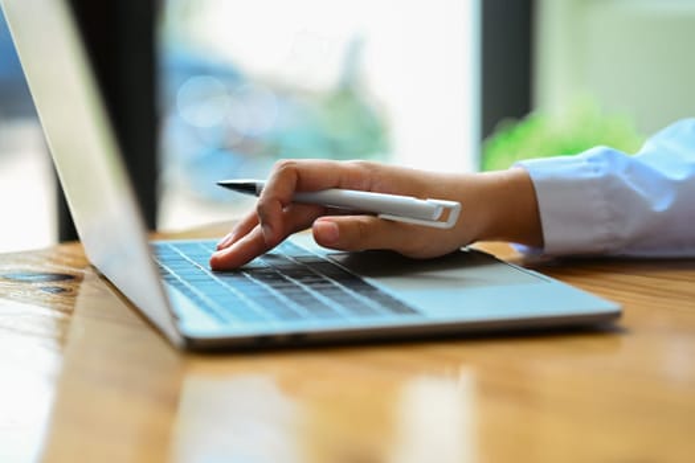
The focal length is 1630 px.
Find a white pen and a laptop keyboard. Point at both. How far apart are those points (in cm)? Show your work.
White pen: at (368, 203), depth ~ 85.8 cm
Laptop keyboard: at (274, 286), depth ~ 80.5 cm
Difference across the image ~ 6.3 cm
Depth difference = 85.8 - 80.5 = 5.3 cm
Distance = sqrt(difference across the image**2 + depth difference**2) = sqrt(6.3**2 + 5.3**2) = 8.2 cm
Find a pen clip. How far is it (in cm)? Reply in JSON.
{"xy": [436, 220], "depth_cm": 82.9}
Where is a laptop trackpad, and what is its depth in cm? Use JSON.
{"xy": [436, 270], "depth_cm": 84.6}
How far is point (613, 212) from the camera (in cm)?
96.9
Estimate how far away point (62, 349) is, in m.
0.727
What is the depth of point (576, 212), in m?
0.960
